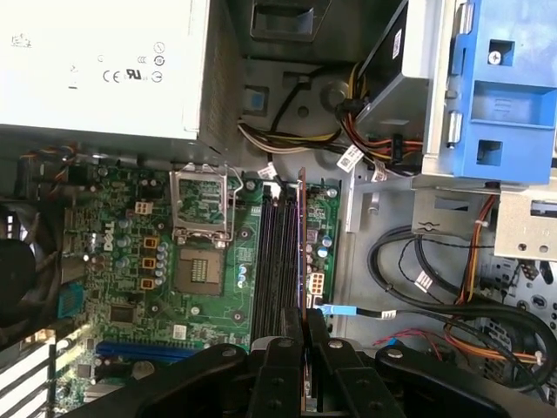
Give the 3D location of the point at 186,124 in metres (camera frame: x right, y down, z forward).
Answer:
(-0.043, -0.042, 0.161)

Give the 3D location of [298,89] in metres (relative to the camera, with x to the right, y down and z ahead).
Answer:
(0.018, -0.111, 0.310)

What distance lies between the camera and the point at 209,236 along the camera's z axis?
30.1 centimetres

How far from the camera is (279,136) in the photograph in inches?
11.85

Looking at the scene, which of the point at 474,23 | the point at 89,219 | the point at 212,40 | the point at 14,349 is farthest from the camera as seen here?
the point at 89,219

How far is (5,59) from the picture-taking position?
0.527ft

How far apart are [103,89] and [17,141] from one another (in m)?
0.10

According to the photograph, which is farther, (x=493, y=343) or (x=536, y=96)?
(x=493, y=343)

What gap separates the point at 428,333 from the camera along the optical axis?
0.32 m

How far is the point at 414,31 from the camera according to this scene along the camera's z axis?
0.16 m

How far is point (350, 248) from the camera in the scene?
1.055 feet

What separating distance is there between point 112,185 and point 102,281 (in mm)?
88

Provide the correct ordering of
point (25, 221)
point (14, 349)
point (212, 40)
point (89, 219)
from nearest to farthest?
point (212, 40) → point (25, 221) → point (14, 349) → point (89, 219)

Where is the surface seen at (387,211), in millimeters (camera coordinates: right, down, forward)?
(101, -1, 319)

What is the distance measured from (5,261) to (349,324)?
0.27m

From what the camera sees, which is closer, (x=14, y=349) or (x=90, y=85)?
(x=90, y=85)

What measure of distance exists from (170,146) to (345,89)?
0.18 meters

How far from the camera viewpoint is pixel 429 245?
0.32 m

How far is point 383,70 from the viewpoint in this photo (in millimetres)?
194

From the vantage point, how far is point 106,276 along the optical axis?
0.31 meters

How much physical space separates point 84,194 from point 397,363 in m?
0.30

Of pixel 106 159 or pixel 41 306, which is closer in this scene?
pixel 41 306

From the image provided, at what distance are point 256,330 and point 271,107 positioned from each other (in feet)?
0.66
